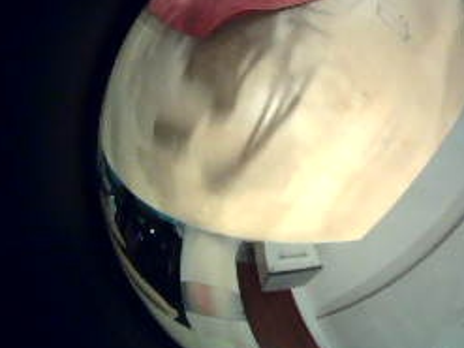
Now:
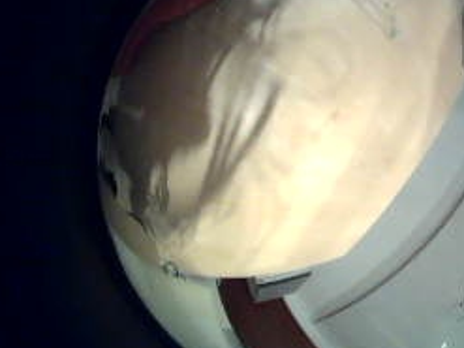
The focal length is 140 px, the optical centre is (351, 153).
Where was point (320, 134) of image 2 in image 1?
[350, 116]
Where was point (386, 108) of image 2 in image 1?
[402, 99]
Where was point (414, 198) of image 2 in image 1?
[430, 197]
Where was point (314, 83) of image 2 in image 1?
[348, 77]
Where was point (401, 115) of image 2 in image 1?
[415, 107]
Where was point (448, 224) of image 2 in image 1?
[462, 224]
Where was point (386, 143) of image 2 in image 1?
[402, 131]
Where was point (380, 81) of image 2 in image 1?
[397, 78]
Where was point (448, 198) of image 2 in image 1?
[463, 198]
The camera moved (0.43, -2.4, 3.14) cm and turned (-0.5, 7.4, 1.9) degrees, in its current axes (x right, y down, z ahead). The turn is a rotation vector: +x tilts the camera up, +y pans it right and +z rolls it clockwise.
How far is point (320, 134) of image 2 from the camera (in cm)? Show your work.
In image 1: (350, 116)
Lens distortion: small
Corrected for the turn = (350, 116) rotated by (0.5, -7.4, -1.9) degrees = (331, 115)
Disparity in y = 115 - 134 = -19 px
Pixels from centre = 115 - 153 = -38 px
Depth = (focal length * move down - pixels from centre * move ahead) / disparity = (140 * (-2.4) - (-38) * 3.14) / (-19) = (-336 - (-119.32)) / (-19) = -216.68 / (-19) = 11.4 cm
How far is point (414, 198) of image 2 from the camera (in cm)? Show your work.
In image 1: (430, 197)
Lens distortion: too large to triangulate
Estimated depth ≈ 68.2 cm
